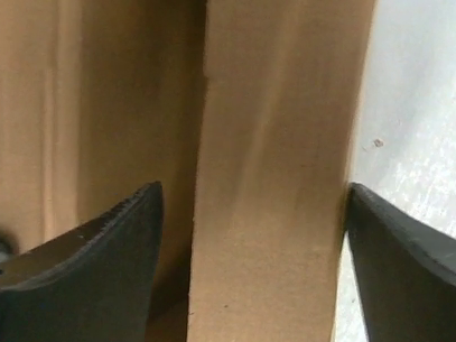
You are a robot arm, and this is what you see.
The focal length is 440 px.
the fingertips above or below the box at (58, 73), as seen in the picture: below
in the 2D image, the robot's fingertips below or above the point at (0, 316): above
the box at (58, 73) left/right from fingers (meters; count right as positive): -0.06
